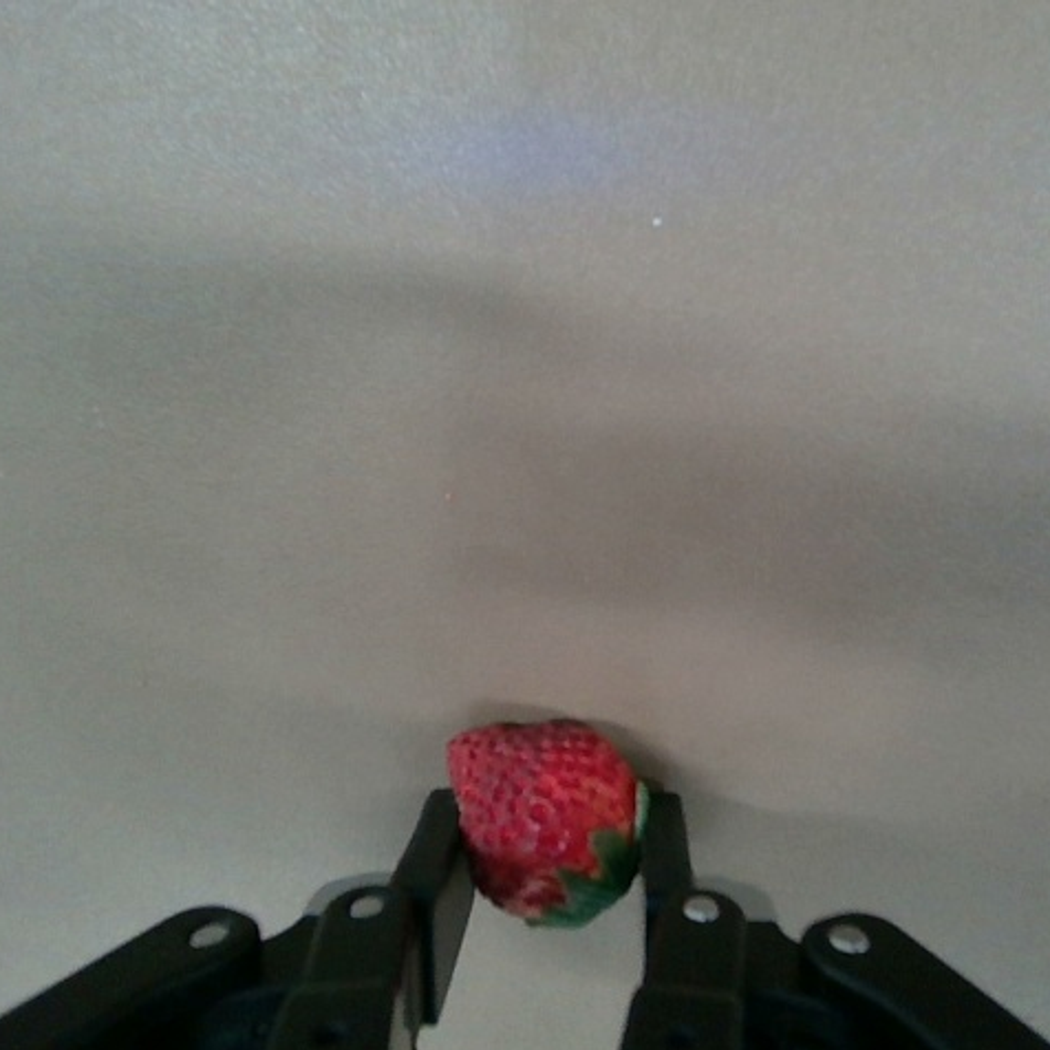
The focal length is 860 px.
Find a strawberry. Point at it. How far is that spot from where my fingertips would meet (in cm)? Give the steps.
Where the fingertips would meet: at (560, 843), depth ≈ 16.4 cm
Strawberry: at (550, 795), depth ≈ 13.4 cm
Ahead = object depth - fingertip depth = 13.4 - 16.4 = -3.0 cm
Right of the fingertips ≈ 0.0 cm
Down from the fingertips ≈ -1.8 cm
Straight-line distance = sqrt(ahead^2 + right^2 + down^2) = sqrt((-3.0)^2 + 0.0^2 + (-1.8)^2) = 3.5 cm
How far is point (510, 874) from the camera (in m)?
0.133
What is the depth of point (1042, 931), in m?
0.159
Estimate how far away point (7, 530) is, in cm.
15.4
